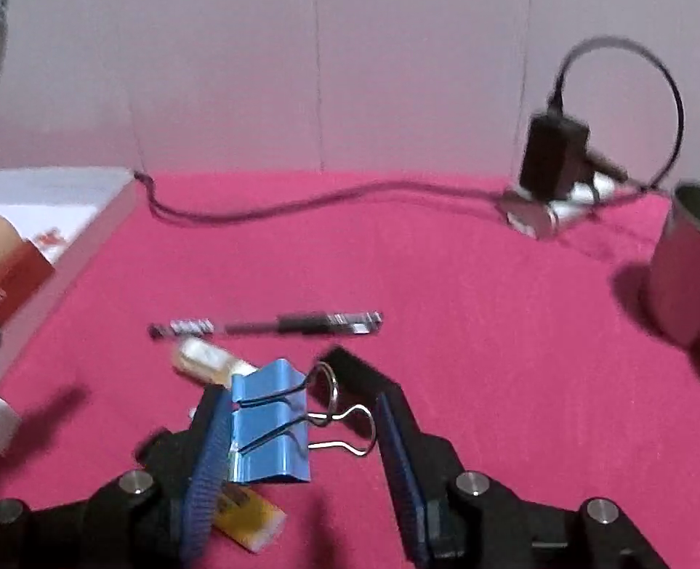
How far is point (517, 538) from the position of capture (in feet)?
0.21

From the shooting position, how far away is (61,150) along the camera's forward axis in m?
0.42

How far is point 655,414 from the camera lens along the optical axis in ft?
0.70

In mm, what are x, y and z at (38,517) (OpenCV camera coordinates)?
(-59, 46, 63)

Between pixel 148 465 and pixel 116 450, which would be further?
pixel 116 450

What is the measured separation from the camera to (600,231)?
358 mm

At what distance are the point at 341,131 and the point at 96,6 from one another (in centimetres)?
28.2

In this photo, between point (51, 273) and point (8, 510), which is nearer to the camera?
point (8, 510)

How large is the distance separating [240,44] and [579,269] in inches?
13.74

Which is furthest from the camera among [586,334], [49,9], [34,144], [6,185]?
[34,144]

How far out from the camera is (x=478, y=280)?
0.31 m

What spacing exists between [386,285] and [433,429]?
4.53 inches

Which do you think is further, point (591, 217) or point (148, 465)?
point (591, 217)

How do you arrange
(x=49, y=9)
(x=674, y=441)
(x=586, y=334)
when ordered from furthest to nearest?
(x=49, y=9) → (x=586, y=334) → (x=674, y=441)

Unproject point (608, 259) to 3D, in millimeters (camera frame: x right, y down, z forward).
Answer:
(216, -20, 329)

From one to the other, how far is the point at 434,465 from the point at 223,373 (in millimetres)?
162

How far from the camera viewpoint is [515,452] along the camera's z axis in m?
0.21

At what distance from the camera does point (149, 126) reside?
0.41 meters

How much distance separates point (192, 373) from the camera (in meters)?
0.23

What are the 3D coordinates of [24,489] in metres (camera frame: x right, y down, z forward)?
(-0.172, 0.113, 0.175)

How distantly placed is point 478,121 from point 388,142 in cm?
9.1

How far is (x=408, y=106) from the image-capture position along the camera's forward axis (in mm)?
395

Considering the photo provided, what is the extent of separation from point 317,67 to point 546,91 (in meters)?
0.22
